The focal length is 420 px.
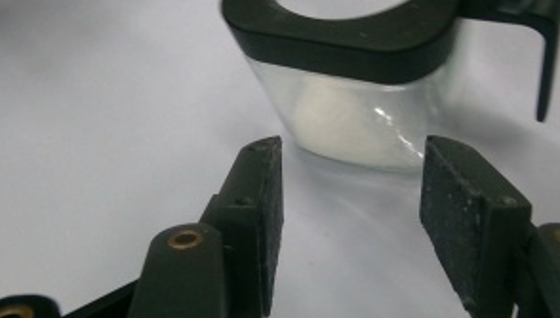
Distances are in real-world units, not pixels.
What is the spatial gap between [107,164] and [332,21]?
164 millimetres

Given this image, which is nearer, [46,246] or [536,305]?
[536,305]

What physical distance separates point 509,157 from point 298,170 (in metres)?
0.090

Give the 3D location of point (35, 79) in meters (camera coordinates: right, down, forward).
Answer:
(-0.160, -0.053, 0.288)

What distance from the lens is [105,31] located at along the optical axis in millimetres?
288

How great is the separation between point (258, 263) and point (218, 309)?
0.019 metres

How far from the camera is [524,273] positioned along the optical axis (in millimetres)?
69

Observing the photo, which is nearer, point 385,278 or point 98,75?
point 385,278

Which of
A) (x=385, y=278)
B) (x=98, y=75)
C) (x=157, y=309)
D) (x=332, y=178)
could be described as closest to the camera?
(x=157, y=309)

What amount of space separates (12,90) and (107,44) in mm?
70

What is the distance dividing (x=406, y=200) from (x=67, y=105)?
21.1cm

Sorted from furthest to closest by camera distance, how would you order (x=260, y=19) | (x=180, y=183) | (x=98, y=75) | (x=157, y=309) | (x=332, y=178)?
(x=98, y=75), (x=180, y=183), (x=332, y=178), (x=260, y=19), (x=157, y=309)

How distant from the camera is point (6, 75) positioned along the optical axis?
0.984ft

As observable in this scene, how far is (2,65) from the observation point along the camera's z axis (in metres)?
0.307

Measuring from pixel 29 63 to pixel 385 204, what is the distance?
0.264 metres

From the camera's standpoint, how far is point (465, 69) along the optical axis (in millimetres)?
185

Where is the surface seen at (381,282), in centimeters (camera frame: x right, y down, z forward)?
(3.9, 4.7, 15.4)

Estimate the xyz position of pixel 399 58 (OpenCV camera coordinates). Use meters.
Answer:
(0.030, -0.026, 0.103)

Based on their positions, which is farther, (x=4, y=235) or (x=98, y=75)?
(x=98, y=75)

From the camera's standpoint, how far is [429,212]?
10.6cm

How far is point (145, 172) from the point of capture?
0.220 meters

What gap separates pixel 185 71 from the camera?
0.246 metres

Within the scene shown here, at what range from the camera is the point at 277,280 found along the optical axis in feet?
0.553
